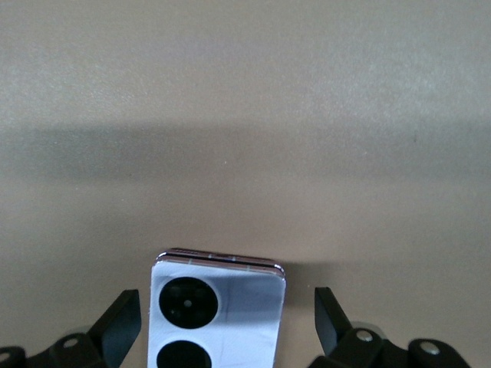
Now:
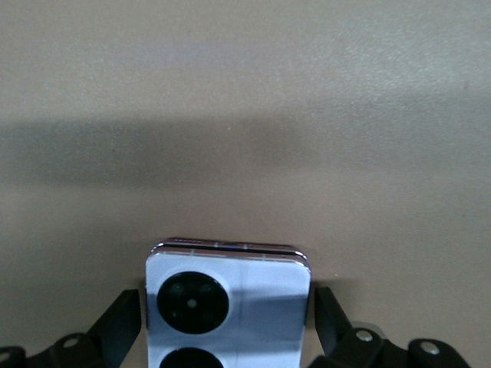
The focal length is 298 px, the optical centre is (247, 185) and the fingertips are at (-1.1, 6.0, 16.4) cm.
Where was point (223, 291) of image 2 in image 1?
[214, 294]
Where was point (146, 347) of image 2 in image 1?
[147, 339]
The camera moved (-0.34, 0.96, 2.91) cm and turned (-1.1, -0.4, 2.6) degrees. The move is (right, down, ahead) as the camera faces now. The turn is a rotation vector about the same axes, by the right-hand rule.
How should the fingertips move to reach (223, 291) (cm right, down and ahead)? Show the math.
Same point in image 1: (214, 294)
Lens distortion: small
With the camera's turn undone = (214, 294) rotated by (1.1, 0.4, -2.6) degrees = (221, 289)
Disparity in x = 221 − 223 = -2 px, too small to triangulate
Depth by eye ≈ 12.6 cm
Right of the camera = (x − centre x) × depth / focal length = (223 − 247) × 12.6 / 298 = -1.0 cm
Down from the camera = (y − centre y) × depth / focal length = (291 − 185) × 12.6 / 298 = 4.5 cm
From the fingertips = (right, down, depth) − fingertips = (-1.0, 4.5, 12.6) − (-1.1, 6.0, 16.4) = (0.1, -1.5, -3.8) cm
Would the fingertips close on that exact spot? no
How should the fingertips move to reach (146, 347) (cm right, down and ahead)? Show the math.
Same point in image 1: (147, 339)
Lens distortion: small
With the camera's turn undone = (147, 339) rotated by (1.1, 0.4, -2.6) degrees = (157, 336)
Disparity in x = 157 − 146 = 11 px
Pixels from centre = 157 − 247 = -90 px
Depth = (focal length × move right − pixels from centre × move ahead) / disparity = (298 × (-0.34) − (-90) × 2.91) / 11 = (-101.32 − (-261.9)) / 11 = 160.58 / 11 = 14.6 cm
Right of the camera ≈ -5.0 cm
Down from the camera ≈ 8.1 cm
From the fingertips = (right, down, depth) − fingertips = (-5.0, 8.1, 14.6) − (-1.1, 6.0, 16.4) = (-3.9, 2.1, -1.8) cm
Would the fingertips close on that exact spot? no
